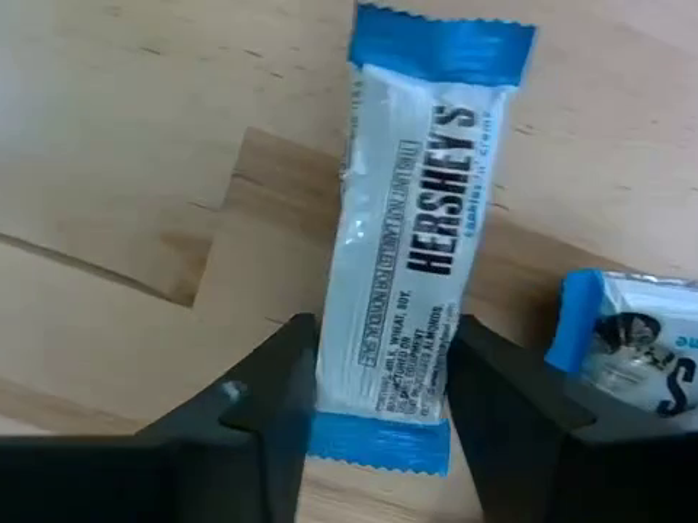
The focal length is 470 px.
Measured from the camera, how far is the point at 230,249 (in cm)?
10.6

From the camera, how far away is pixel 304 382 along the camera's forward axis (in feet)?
0.273

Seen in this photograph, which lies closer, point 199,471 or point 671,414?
point 199,471

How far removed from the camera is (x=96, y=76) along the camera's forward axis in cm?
9.9

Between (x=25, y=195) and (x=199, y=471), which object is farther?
(x=25, y=195)

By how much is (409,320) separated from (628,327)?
0.151 feet

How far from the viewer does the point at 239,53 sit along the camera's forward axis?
0.097 m

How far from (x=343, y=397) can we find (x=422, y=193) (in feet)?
0.142

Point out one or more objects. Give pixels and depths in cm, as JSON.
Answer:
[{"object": "blue-and-white candy", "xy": [407, 240], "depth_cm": 8.8}]

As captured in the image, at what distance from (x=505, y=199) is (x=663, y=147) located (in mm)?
34

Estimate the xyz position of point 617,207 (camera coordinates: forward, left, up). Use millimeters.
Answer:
(102, -58, 12)

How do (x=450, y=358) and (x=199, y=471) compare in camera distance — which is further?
(x=450, y=358)

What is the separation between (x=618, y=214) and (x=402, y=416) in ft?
0.208

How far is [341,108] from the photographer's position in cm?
9.9

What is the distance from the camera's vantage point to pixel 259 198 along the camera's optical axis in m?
0.104

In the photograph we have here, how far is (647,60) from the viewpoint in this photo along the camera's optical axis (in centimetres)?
9.5

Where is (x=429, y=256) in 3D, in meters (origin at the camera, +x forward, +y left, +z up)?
(0.089, -0.015, 0.001)

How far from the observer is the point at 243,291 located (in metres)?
0.109
